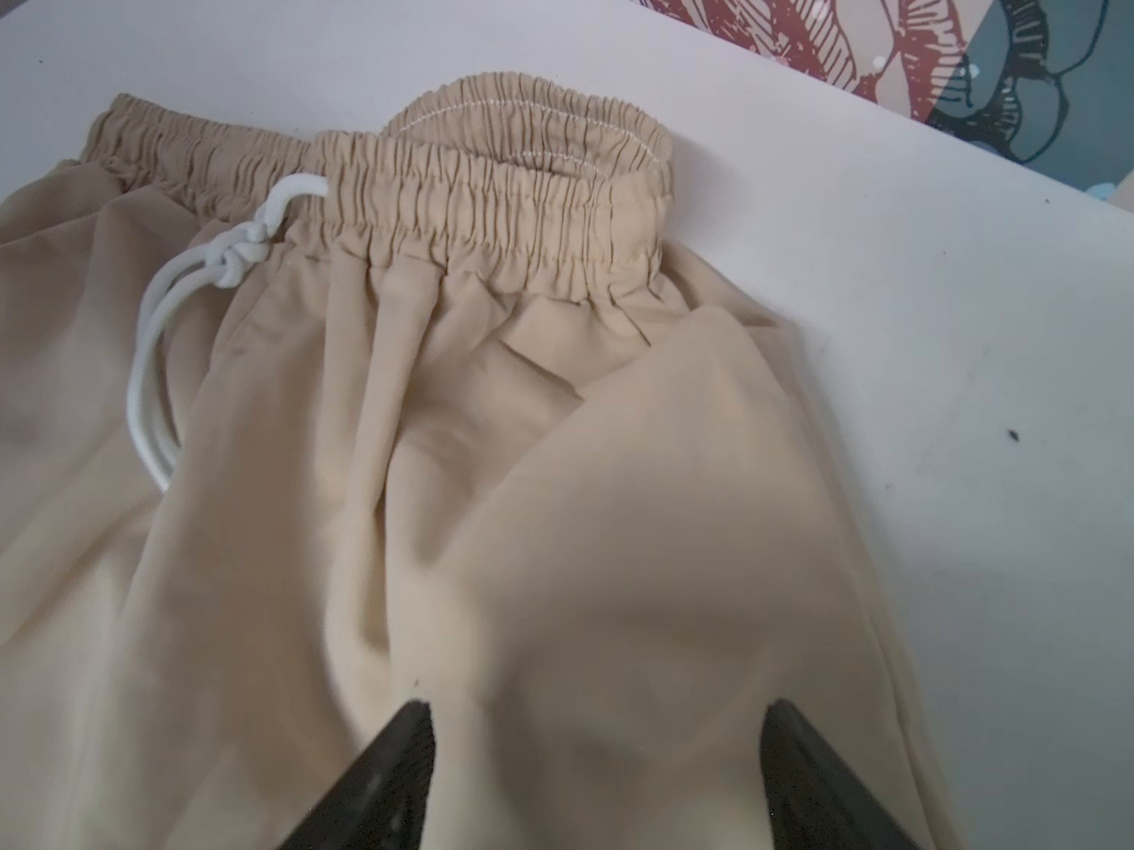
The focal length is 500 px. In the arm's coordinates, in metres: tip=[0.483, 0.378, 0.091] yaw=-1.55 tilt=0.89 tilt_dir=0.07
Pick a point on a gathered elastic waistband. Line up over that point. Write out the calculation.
Gathered elastic waistband: pixel (519, 174)
Spot straight below the gripper: (609, 704)
Error right in the image ≈ -0.027 m
Error up in the image ≈ 0.160 m
Image right, in the arm's axes = (cos(yaw), sin(yaw)) = (cos(-1.55), sin(-1.55)) = (0.021, -1.000)
Image up, in the arm's axes = (-sin(yaw), cos(yaw)) = (1.000, 0.021)
Move = error right * image right + error up * image up = -0.027 * (0.021, -1.000) + 0.160 * (1.000, 0.021) = (0.159, 0.030) m
Target = tip + move = (0.483, 0.378) + (0.159, 0.030) = (0.642, 0.408) m
Length of the move = sqrt(0.159^2 + 0.030^2) = 0.162 m
Already lined up (within 0.02 m)? 0.162 >= 0.02, so no
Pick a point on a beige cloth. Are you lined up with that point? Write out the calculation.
Beige cloth: pixel (415, 540)
Spot straight below the gripper: (609, 704)
Error right in the image ≈ -0.050 m
Error up in the image ≈ 0.040 m
Image right, in the arm's axes = (cos(yaw), sin(yaw)) = (cos(-1.55), sin(-1.55)) = (0.021, -1.000)
Image up, in the arm's axes = (-sin(yaw), cos(yaw)) = (1.000, 0.021)
Move = error right * image right + error up * image up = -0.050 * (0.021, -1.000) + 0.040 * (1.000, 0.021) = (0.039, 0.051) m
Target = tip + move = (0.483, 0.378) + (0.039, 0.051) = (0.522, 0.429) m
Length of the move = sqrt(0.039^2 + 0.051^2) = 0.064 m
Lined up (within 0.02 m)? 0.064 >= 0.02, so no
